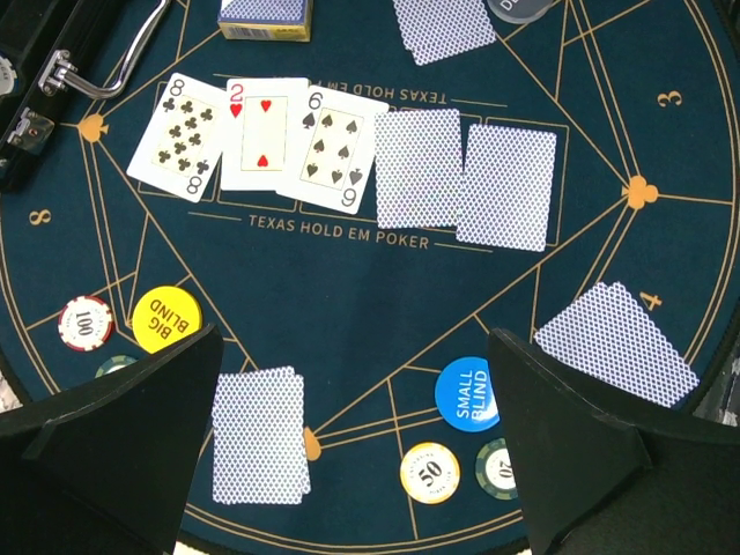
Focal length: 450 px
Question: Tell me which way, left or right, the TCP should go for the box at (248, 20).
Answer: Left, I think.

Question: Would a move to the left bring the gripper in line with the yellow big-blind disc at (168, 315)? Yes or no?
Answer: yes

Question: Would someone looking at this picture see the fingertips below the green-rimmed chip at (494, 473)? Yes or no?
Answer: No.

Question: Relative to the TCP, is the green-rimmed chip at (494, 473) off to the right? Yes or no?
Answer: yes

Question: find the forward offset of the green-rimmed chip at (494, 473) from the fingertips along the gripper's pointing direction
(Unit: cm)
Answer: 1.5cm along the approach axis.

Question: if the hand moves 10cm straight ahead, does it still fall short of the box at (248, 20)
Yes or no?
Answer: yes

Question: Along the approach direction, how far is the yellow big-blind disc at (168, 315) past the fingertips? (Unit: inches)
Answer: Approx. 4.3in.

